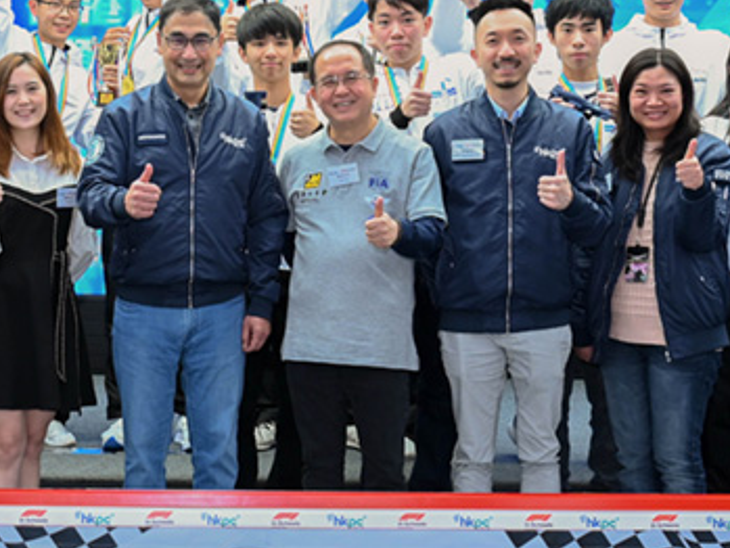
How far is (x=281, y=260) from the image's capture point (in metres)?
4.06

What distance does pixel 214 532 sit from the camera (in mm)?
2245

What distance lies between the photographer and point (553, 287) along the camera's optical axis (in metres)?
3.94

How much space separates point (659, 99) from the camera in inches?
163

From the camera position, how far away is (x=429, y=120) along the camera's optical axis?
4.27m

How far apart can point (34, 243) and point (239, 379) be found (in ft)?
2.32

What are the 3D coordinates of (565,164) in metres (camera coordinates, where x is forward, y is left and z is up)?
(3.96, -0.54, 0.30)

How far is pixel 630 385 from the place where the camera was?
13.6 feet

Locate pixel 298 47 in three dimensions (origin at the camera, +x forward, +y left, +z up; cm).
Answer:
(447, 21, 72)

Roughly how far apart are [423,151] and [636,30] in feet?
6.17

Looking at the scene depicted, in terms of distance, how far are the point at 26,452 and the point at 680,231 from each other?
1957 mm

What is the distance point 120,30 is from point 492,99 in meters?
1.67

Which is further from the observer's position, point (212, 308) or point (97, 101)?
point (97, 101)

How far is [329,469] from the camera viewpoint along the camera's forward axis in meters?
3.90

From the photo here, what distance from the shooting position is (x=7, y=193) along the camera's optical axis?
394 centimetres

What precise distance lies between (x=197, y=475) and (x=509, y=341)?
93 centimetres

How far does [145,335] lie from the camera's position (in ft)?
12.6

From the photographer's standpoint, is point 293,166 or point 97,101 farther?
point 97,101

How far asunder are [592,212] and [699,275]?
372 millimetres

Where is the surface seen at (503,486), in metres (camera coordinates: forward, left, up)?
(4.89, -0.46, -0.72)
